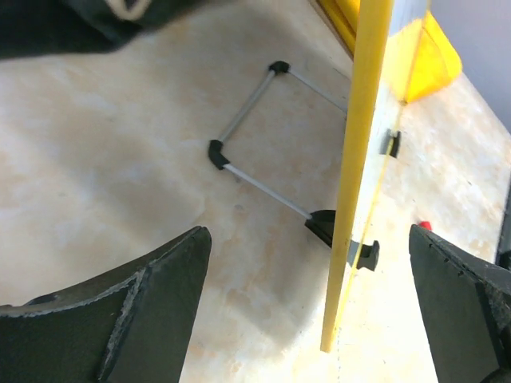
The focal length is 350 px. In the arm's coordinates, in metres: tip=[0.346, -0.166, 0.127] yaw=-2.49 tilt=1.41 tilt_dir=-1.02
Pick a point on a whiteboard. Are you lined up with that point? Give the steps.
Whiteboard: at (357, 144)
Where the gripper would land if lowered straight down: (221, 291)
Offset right in the image ~ -0.017 m (as if seen from straight overhead; perspective puts the point's pixel right of the landing spot)
Offset up in the image ~ 0.006 m
Image right, in the arm's axes = (cos(yaw), sin(yaw)) = (cos(-2.49), sin(-2.49)) = (-0.795, -0.606)
Image up, in the arm's axes = (-sin(yaw), cos(yaw)) = (0.606, -0.795)
Move = offset right * image right + offset up * image up = -0.017 * (-0.795, -0.606) + 0.006 * (0.606, -0.795) = (0.017, 0.006) m
Goal = tip + move = (0.346, -0.166) + (0.017, 0.006) = (0.363, -0.160) m
Distance to move = sqrt(0.017**2 + 0.006**2) = 0.018 m
Lined up (within 0.02 m)? 0.018 < 0.02, so yes
